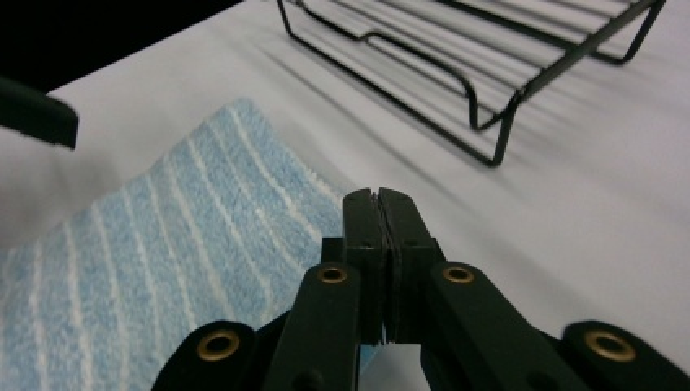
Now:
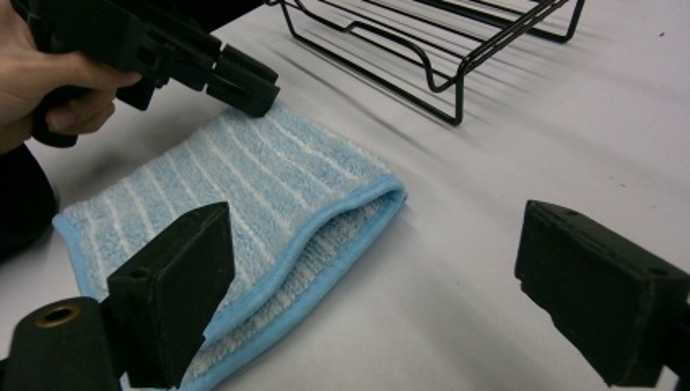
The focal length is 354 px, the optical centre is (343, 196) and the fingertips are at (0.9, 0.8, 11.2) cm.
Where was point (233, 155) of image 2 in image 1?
[198, 207]
